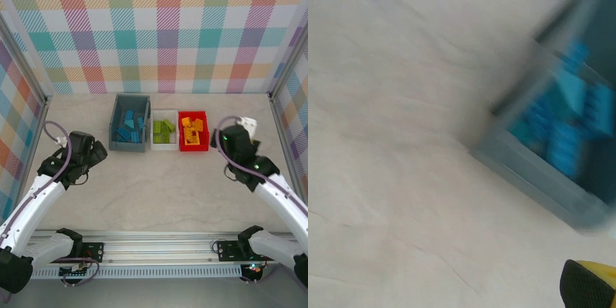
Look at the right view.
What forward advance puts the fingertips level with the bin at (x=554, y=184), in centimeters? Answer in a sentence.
The approach depth from the fingertips to the bin at (x=554, y=184) is about 17.2 centimeters.

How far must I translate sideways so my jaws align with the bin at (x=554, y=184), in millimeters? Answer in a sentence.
The left-right offset of the bin at (x=554, y=184) with respect to the end effector is 130 millimeters to the right.

